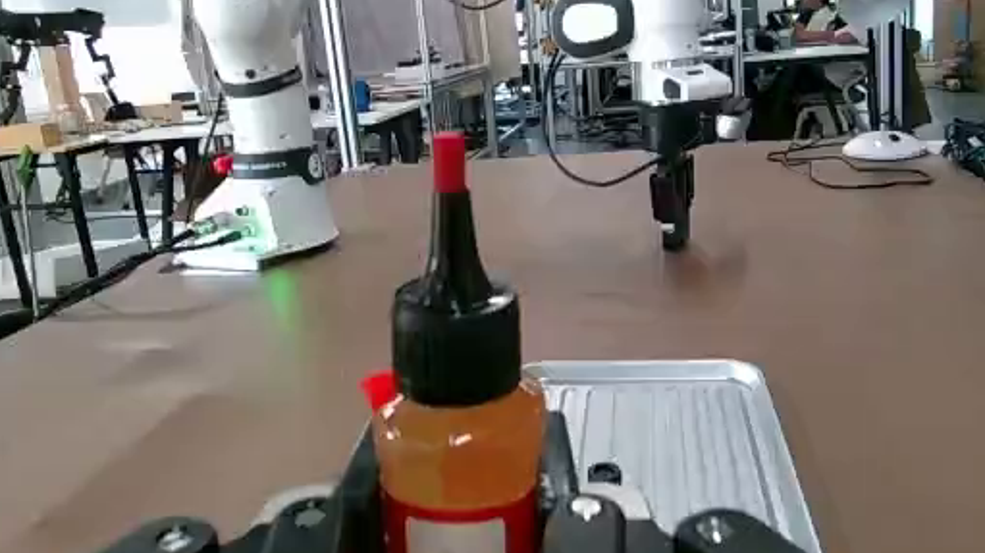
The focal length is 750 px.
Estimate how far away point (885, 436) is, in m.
0.50
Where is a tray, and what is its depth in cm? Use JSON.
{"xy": [692, 432], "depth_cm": 51.8}
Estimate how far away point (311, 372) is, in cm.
67.6
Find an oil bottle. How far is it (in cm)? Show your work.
Position in the image: (457, 438)
Opposite edges: (398, 386), (538, 386)
Size in the image = 538 − 398 = 140 px
Actual size ≈ 2.3 cm
Distance from the camera = focal length × actual size / size in the image = 750 × 2.3 / 140 = 12.3 cm
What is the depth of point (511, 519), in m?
0.12
